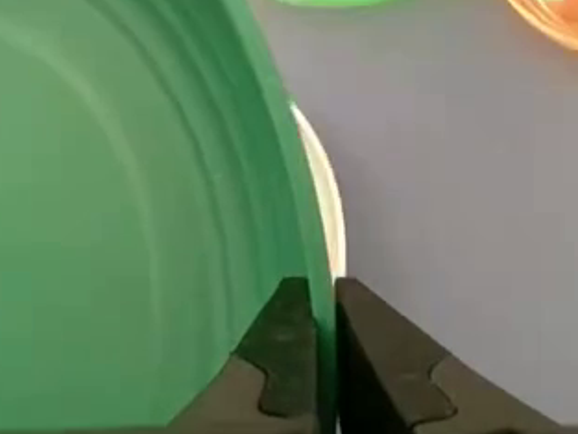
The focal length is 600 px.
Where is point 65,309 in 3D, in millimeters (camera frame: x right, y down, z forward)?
(-56, 23, 147)

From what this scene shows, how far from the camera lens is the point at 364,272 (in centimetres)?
27.5

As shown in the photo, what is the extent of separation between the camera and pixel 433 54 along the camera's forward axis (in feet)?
1.069

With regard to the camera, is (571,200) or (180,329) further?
(571,200)

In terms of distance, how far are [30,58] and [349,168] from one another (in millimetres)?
187

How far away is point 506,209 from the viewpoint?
0.272 m

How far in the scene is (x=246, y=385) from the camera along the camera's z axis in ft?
0.221

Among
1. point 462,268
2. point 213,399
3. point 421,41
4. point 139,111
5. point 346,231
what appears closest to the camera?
point 213,399

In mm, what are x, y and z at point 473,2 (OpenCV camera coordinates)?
(102, -119, 335)

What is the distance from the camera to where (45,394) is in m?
0.147

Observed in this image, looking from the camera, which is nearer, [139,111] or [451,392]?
[451,392]

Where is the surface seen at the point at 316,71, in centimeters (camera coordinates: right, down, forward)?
(1.5, -8.3, 34.3)

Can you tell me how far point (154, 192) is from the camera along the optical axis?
0.140 metres

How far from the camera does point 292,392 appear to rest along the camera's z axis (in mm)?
66

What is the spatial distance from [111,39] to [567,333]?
20.2 cm

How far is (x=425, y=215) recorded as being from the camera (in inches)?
11.07

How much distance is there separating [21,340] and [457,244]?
18.8 centimetres

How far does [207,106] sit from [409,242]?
166 mm

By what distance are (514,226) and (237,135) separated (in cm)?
17.8

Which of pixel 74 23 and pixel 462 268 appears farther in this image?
pixel 462 268

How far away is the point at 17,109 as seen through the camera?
0.147 meters

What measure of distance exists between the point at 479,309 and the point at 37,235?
0.181 metres

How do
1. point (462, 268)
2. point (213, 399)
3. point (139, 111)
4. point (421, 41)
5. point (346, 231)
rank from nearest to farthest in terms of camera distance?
1. point (213, 399)
2. point (139, 111)
3. point (462, 268)
4. point (346, 231)
5. point (421, 41)
